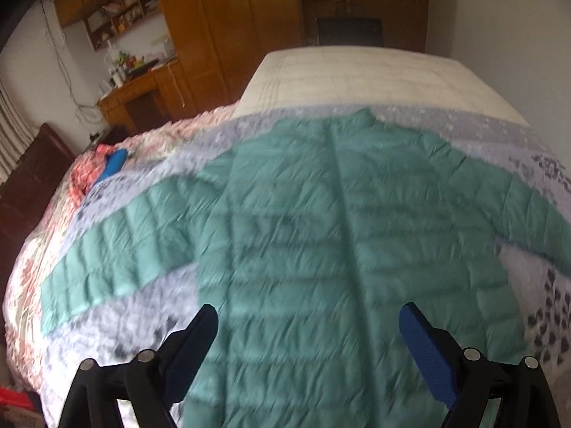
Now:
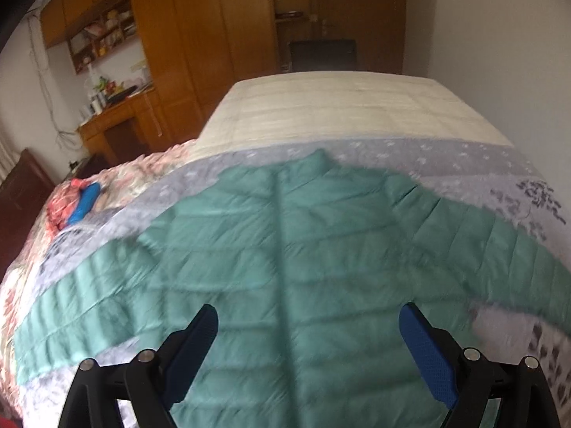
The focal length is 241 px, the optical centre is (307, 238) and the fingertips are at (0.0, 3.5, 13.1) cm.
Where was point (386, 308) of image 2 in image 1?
[431, 229]
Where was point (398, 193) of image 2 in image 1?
[433, 148]
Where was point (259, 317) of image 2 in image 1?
[325, 234]
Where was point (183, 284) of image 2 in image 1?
[249, 209]
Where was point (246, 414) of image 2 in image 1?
[314, 320]
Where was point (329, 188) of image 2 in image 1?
[375, 138]
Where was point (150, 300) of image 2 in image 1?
[215, 224]
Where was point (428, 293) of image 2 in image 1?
[462, 223]
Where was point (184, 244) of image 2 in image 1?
[247, 177]
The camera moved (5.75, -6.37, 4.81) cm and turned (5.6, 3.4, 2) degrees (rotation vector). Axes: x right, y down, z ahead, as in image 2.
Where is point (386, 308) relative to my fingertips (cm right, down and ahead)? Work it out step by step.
Match in image 1: (431, 229)
Lens distortion: too large to triangulate
Depth ≈ 24.6 cm
Right of the camera ≈ 8.6 cm
Down from the camera ≈ 7.6 cm
Offset = (right, down, depth) - fingertips = (8.6, 7.6, 24.6) - (0.0, 3.5, 13.1) = (8.6, 4.1, 11.5) cm
Would closing now pinch that exact spot? no
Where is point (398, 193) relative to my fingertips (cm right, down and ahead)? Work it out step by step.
Match in image 1: (433, 148)
Lens distortion: too large to triangulate
Depth ≈ 33.7 cm
Right of the camera ≈ 13.6 cm
Down from the camera ≈ -6.7 cm
Offset = (right, down, depth) - fingertips = (13.6, -6.7, 33.7) - (0.0, 3.5, 13.1) = (13.6, -10.2, 20.6) cm
Would closing now pinch that exact spot? no
